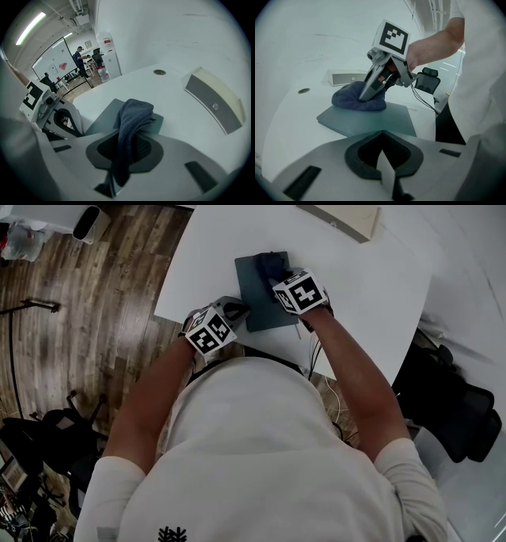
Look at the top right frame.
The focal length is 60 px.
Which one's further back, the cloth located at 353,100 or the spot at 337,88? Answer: The spot at 337,88, I'd say.
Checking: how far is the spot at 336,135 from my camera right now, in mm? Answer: The spot at 336,135 sits about 99 millimeters away.
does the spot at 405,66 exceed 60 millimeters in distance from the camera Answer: yes
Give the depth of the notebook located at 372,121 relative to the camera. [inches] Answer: Around 5.6 inches.
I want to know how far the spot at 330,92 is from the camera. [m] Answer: Maybe 0.246 meters.
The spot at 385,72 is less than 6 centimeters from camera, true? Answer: no
